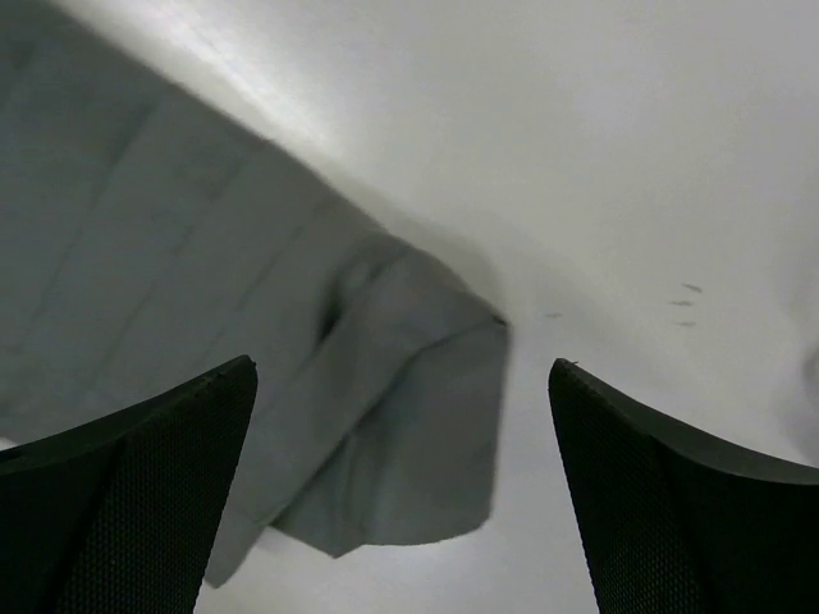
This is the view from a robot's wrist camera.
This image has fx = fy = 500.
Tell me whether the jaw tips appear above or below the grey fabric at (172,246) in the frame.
Below.
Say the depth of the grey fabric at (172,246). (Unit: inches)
10.3 inches.
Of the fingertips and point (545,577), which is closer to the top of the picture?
The fingertips.
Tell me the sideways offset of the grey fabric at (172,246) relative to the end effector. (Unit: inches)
4.9 inches left.
